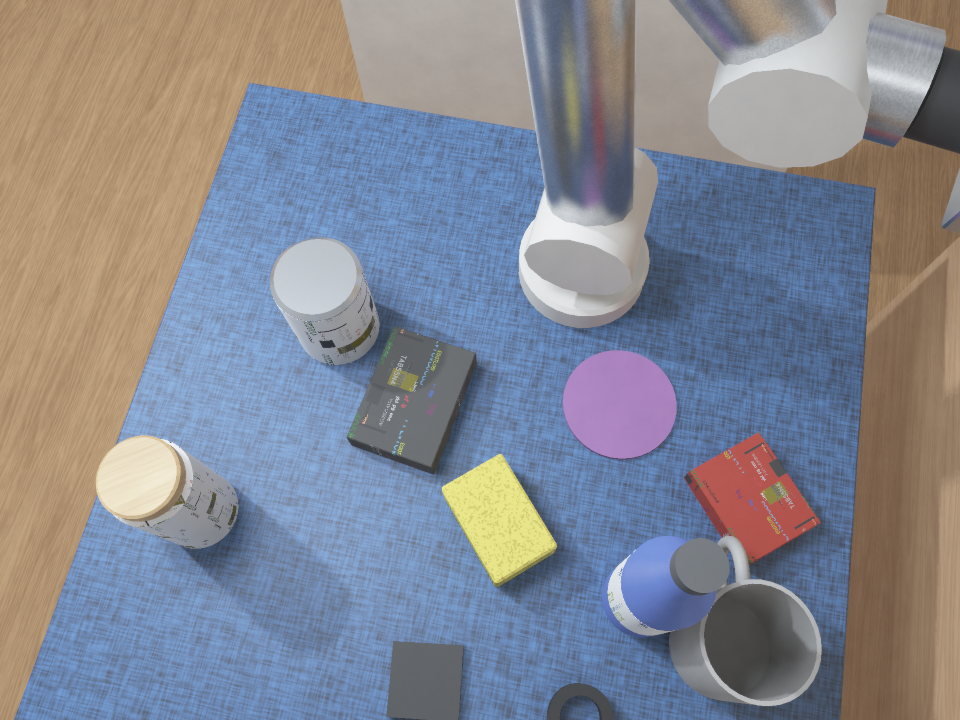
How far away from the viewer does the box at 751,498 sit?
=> 69.0cm
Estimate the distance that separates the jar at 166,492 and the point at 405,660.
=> 23.0cm
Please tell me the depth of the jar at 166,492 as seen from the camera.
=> 58.9cm
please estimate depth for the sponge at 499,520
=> 67.4cm
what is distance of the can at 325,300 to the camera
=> 66.8cm
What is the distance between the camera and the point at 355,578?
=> 70.2cm
